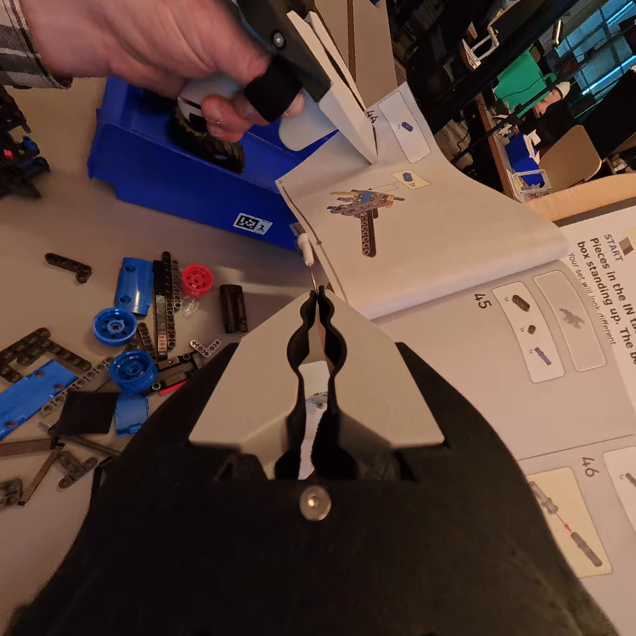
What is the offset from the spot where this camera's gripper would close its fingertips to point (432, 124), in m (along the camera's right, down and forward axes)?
(0.322, -0.531, 0.600)

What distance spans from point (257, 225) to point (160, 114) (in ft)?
0.604

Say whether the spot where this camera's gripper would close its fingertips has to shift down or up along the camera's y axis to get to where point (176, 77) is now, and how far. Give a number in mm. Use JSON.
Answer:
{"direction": "up", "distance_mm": 162}

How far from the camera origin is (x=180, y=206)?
0.289 meters

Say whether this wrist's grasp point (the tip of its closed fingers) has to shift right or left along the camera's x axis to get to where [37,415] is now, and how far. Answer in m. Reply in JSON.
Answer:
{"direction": "left", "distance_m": 0.210}

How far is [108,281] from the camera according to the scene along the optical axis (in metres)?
0.250

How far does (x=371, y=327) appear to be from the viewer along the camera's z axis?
4.05 inches

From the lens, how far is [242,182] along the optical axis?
25.2 cm

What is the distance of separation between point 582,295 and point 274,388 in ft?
0.565

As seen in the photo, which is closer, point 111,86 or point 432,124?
point 111,86

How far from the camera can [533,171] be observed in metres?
1.562

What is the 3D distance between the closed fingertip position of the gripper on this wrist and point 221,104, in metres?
0.169

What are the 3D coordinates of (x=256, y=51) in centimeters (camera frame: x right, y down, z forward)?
(-3.7, -16.2, 16.2)

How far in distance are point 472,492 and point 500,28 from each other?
10.759 ft

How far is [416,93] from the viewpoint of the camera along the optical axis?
2001 millimetres

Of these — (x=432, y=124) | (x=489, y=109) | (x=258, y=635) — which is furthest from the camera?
(x=489, y=109)

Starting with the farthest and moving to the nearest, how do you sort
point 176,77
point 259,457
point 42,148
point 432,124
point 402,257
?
point 432,124 → point 42,148 → point 176,77 → point 402,257 → point 259,457

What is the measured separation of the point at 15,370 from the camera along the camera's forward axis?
197mm

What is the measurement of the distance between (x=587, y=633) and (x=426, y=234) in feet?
0.501

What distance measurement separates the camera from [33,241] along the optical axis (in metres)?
0.228

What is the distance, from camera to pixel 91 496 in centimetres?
20.0

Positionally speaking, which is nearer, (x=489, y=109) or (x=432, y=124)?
(x=432, y=124)

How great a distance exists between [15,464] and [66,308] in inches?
4.64

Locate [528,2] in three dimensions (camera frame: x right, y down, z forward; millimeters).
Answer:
(1532, -2293, 1939)

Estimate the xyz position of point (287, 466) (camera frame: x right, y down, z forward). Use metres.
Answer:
(-0.032, 0.156, 0.281)

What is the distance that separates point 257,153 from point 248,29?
10.29 inches

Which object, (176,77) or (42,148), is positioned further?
(42,148)
